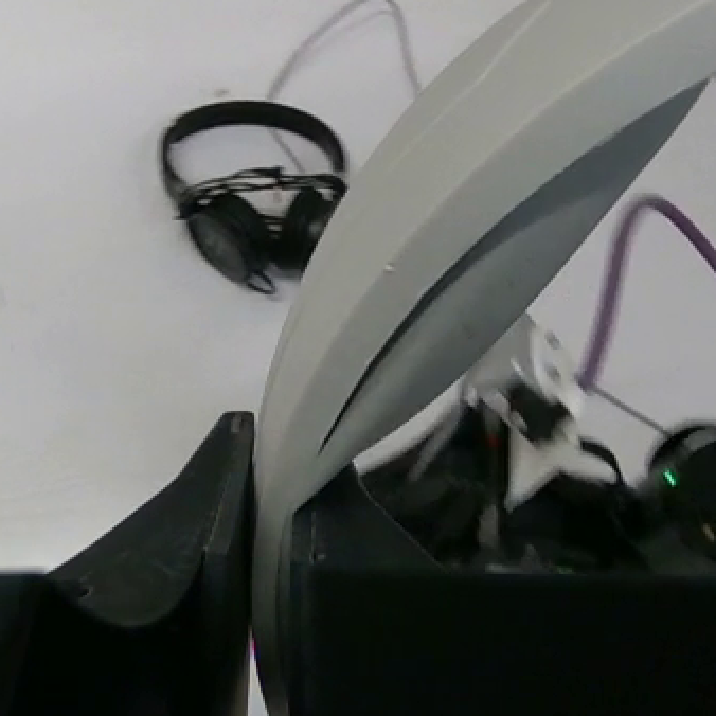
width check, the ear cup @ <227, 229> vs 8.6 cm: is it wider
No.

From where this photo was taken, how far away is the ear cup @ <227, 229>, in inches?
24.4 in.

